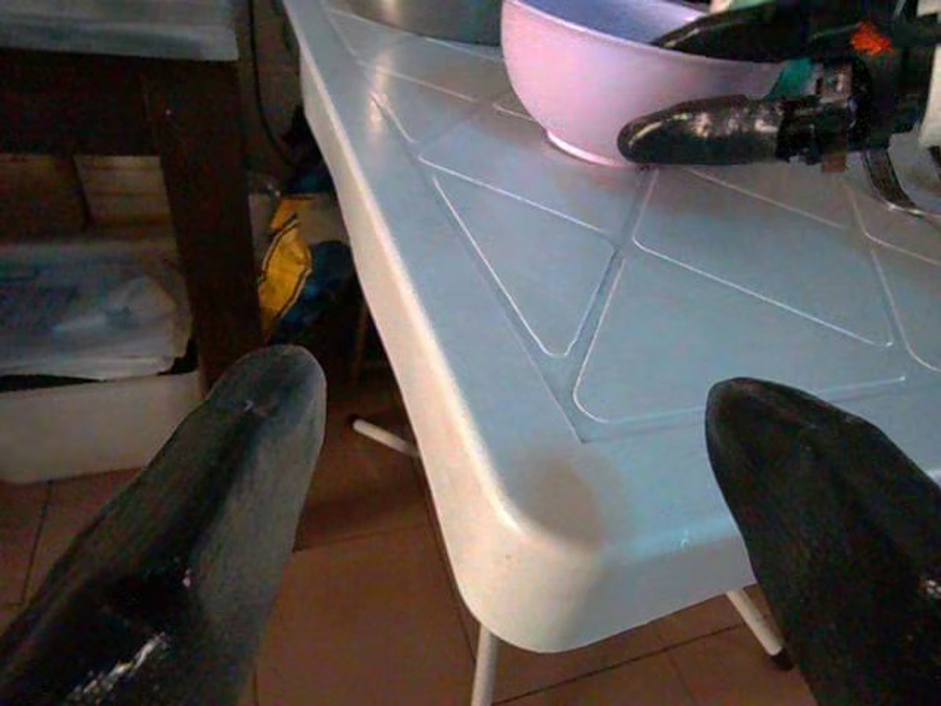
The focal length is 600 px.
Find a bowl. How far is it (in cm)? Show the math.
Pixel: (585, 72)
Edges: (512, 83), (772, 83)
Span in the image = 772 − 512 = 260 px
True span ≈ 11.7 cm
Distance = focal length × true span ÷ span in the image = 600 × 11.7 ÷ 260 = 27.0 cm
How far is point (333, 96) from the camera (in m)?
0.336
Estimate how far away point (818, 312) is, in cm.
22.3
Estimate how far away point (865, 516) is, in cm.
6.4
